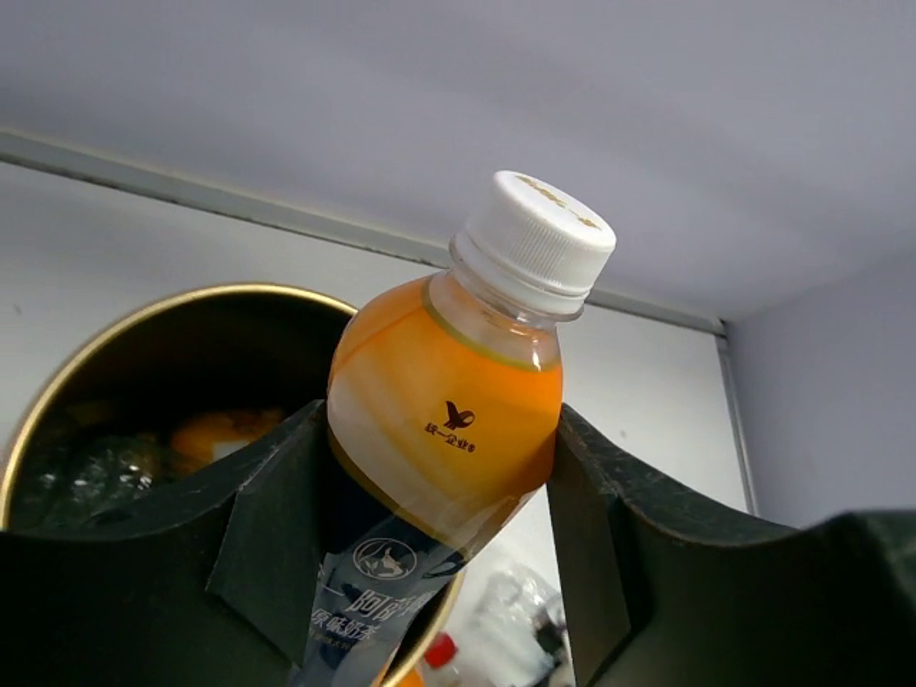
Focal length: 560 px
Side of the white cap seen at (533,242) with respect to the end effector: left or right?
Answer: right
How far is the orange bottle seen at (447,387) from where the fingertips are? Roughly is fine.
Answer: approximately 4 cm
